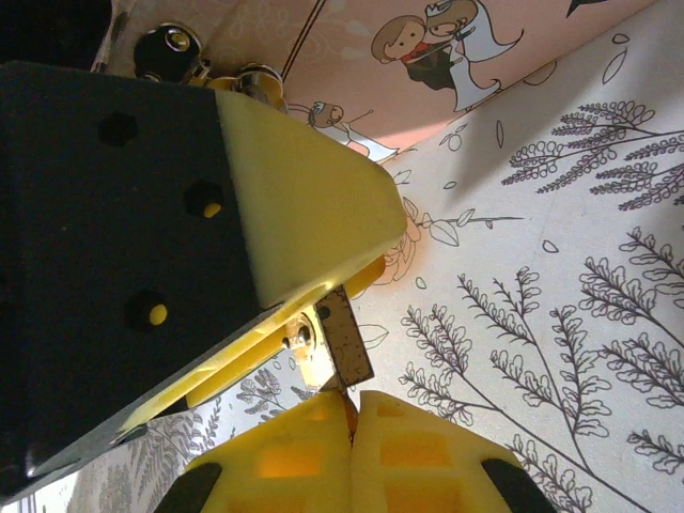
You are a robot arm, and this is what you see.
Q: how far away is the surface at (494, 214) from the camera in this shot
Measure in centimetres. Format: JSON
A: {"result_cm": 11.0}
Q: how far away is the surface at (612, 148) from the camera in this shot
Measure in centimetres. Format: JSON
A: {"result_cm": 9.1}
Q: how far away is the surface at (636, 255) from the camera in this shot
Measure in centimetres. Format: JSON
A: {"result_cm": 8.3}
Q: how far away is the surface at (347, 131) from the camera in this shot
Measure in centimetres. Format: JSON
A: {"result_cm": 13.6}
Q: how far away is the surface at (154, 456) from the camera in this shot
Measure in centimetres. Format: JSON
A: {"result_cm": 23.8}
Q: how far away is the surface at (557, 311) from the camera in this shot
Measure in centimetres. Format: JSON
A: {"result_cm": 9.2}
